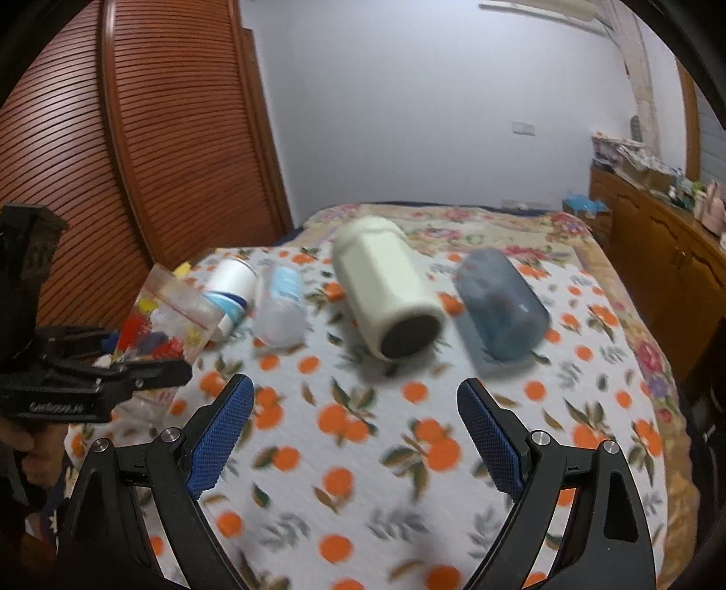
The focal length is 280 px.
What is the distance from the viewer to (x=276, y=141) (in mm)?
2037

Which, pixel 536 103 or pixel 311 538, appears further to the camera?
pixel 536 103

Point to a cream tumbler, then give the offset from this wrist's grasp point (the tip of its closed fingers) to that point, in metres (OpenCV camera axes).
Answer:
(385, 286), offset (0.022, -0.047, 0.085)

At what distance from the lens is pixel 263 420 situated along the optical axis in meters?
0.20

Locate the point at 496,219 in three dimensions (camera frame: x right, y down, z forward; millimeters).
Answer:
(635, -367, 1109)

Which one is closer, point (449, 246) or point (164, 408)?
point (164, 408)

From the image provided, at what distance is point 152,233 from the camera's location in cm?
68.4

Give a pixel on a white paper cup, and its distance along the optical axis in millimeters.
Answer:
(233, 284), 293 millimeters

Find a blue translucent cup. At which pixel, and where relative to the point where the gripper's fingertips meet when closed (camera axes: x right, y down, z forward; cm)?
(498, 304), offset (11.5, -3.3, 7.6)

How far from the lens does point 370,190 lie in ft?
6.89

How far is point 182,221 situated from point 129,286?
287mm

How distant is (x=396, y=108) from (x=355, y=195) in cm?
79.7

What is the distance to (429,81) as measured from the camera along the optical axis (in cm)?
144.1

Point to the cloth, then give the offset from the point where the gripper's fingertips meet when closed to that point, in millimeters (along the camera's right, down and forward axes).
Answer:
(363,454), offset (4, 71, 45)

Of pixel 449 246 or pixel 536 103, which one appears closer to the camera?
pixel 449 246

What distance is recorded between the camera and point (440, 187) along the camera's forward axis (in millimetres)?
1917

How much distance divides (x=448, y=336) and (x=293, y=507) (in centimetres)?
19.9

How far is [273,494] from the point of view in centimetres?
15.2

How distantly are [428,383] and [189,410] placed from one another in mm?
219

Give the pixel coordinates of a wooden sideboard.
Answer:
(671, 245)

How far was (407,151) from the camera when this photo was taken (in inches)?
71.78

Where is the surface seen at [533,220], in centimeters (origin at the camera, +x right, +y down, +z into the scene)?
(82.9, -37.4, 107.2)

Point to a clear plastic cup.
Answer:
(279, 309)
